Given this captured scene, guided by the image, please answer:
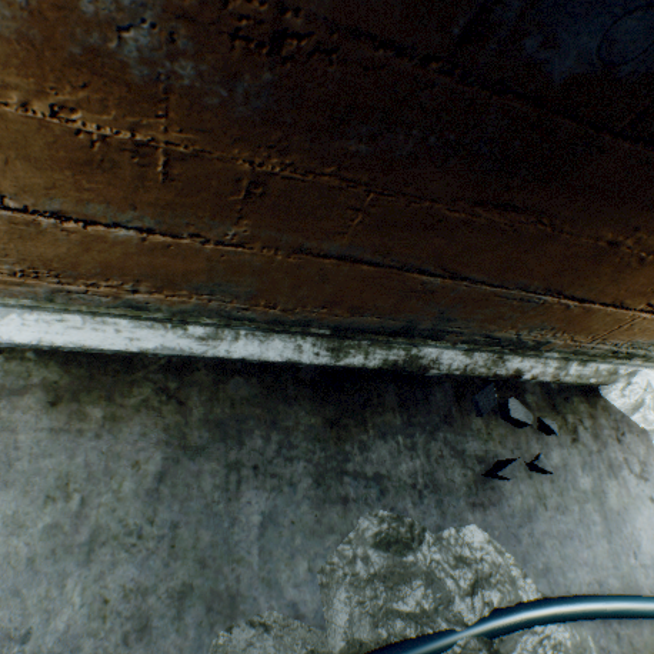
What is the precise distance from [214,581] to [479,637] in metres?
0.98

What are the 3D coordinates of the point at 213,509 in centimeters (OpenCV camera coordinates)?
(-40, 64, 157)

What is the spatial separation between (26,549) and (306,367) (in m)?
1.12

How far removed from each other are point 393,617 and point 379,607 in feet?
0.23

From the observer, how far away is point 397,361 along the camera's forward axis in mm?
2055

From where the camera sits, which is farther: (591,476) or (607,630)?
(591,476)

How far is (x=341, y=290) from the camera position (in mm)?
1624

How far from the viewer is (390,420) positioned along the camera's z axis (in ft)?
6.49

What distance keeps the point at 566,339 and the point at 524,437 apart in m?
0.52

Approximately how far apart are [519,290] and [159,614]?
5.43 feet

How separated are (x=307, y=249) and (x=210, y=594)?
3.79 ft

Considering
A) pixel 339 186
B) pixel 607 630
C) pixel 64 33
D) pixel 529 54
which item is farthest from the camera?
pixel 607 630

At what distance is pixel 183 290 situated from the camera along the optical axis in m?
1.55

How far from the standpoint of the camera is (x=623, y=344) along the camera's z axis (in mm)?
2273

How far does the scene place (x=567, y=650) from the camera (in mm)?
1664

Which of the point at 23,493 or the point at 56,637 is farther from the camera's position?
the point at 23,493

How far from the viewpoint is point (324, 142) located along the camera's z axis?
107 cm

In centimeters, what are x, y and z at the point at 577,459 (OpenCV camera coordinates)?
(129, 68, 225)

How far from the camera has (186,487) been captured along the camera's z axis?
1572mm

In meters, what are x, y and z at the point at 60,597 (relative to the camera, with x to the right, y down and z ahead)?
(-0.78, 0.80, 1.31)

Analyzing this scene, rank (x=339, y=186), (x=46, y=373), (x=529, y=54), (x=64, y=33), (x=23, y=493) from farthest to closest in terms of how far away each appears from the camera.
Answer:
(x=46, y=373), (x=23, y=493), (x=339, y=186), (x=529, y=54), (x=64, y=33)

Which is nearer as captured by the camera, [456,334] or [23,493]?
[23,493]

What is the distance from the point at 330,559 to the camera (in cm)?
161
